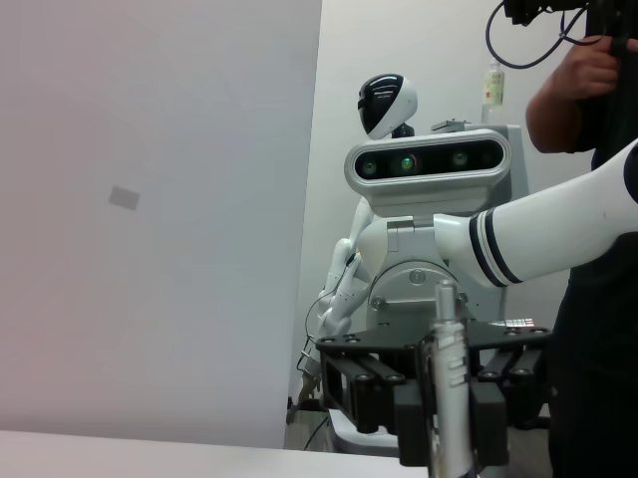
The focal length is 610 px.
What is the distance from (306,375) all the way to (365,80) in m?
1.154

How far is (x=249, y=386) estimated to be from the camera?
27.74 inches

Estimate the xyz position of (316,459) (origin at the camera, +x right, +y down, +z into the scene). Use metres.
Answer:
(0.004, 0.231, 0.647)

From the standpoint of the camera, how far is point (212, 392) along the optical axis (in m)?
0.701

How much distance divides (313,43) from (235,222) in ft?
0.714

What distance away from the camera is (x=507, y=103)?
2400 millimetres

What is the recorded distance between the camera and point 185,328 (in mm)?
692

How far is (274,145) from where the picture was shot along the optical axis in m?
0.681

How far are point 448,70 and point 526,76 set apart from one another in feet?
1.019

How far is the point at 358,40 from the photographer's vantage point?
2315mm

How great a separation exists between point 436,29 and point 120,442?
2118 mm

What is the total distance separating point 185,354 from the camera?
69.5cm

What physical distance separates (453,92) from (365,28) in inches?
16.83

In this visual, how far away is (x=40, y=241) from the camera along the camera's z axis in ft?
2.205

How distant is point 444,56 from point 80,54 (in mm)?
1962

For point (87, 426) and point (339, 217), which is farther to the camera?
point (339, 217)

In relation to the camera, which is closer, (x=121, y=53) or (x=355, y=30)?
(x=121, y=53)

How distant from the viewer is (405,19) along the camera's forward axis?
2.335m

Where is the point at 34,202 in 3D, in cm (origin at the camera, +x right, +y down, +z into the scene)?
(-30.3, -4.3, 66.8)

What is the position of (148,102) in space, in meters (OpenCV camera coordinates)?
(-0.179, -0.153, 0.666)

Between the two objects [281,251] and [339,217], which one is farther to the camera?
[339,217]
